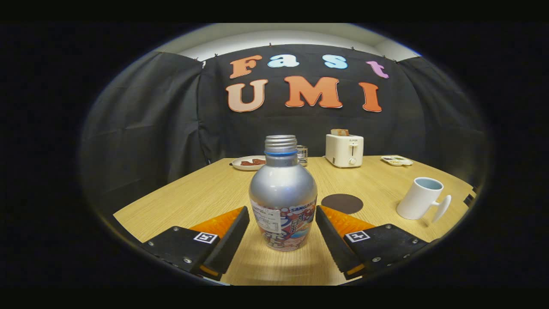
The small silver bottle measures 6.5 cm across.
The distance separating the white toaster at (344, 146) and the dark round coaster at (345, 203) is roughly 29.2 cm.
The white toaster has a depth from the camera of 49.6 cm.
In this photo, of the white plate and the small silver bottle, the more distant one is the white plate.
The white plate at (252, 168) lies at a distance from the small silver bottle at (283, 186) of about 44.4 cm.
